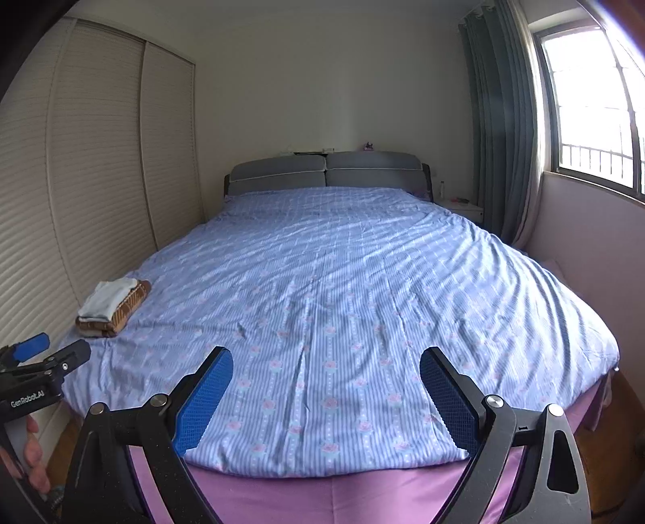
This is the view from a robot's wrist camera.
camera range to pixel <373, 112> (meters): 2.017
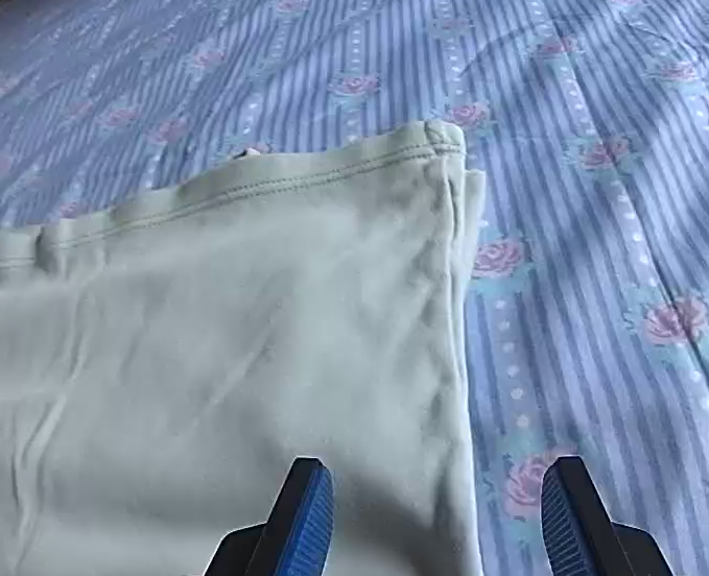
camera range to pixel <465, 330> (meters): 0.203
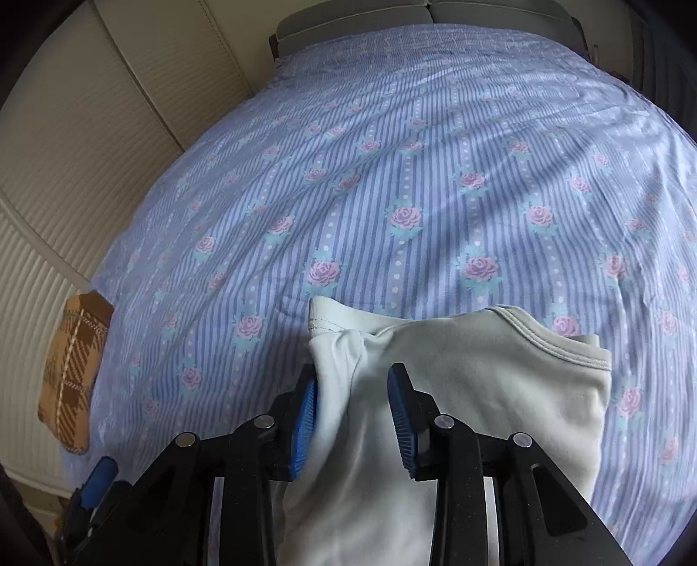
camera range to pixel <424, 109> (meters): 0.272
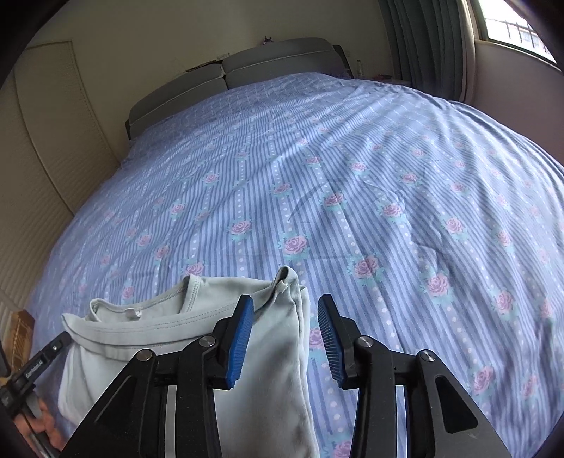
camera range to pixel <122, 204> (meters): 0.418
